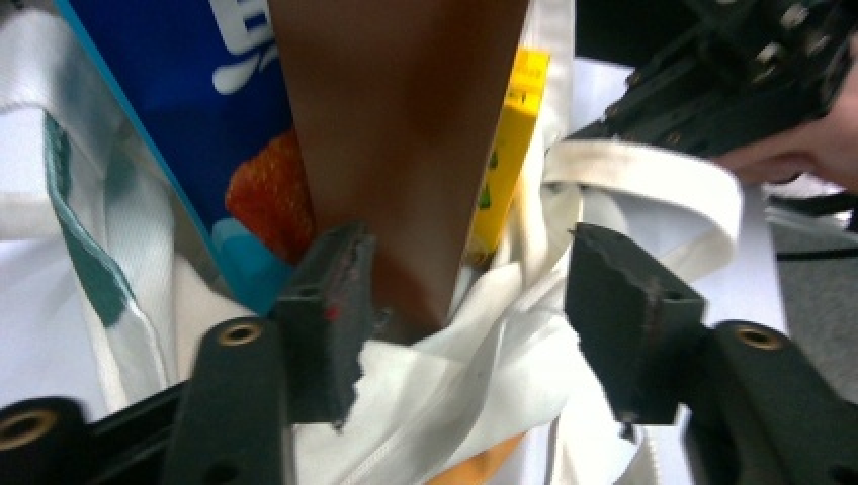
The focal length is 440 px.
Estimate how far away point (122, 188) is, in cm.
11.9
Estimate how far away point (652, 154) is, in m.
0.199
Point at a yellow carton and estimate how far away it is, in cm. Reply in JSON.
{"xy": [529, 77], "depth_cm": 16.3}
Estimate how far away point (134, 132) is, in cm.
11.6
